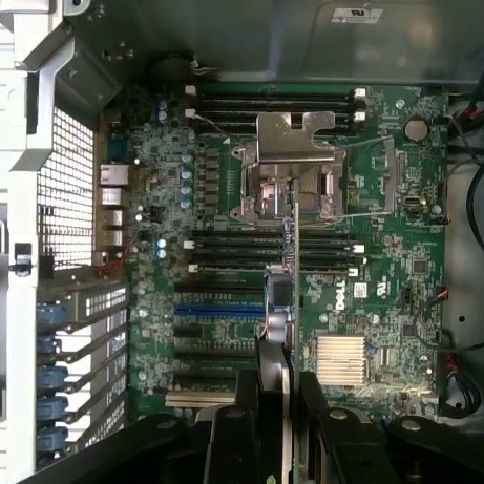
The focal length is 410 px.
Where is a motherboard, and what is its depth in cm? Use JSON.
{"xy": [219, 194], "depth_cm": 37.3}
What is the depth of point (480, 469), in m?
0.082
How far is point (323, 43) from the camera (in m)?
0.301
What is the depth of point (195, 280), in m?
0.374
